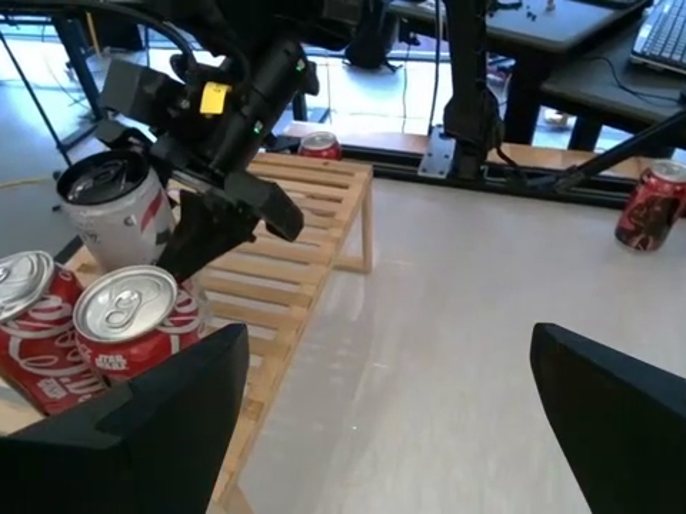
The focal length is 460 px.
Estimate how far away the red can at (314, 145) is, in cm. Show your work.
Physical size ≈ 5.9 cm
Endpoints: (300, 145), (340, 145)
Size in pixels = 340 − 300 = 40 px
Distance from the camera = focal length × physical size ÷ size in pixels = 460 × 5.9 ÷ 40 = 67.8 cm
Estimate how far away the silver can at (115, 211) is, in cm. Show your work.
Physical size ≈ 5.8 cm
Endpoints: (77, 231), (162, 188)
Size in pixels = √((162 − 77)² + (231 − 188)²) = 95 px
Distance from the camera = focal length × physical size ÷ size in pixels = 460 × 5.8 ÷ 95 = 28.1 cm
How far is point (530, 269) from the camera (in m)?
0.65
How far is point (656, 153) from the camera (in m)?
0.82
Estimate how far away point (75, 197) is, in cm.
27.6
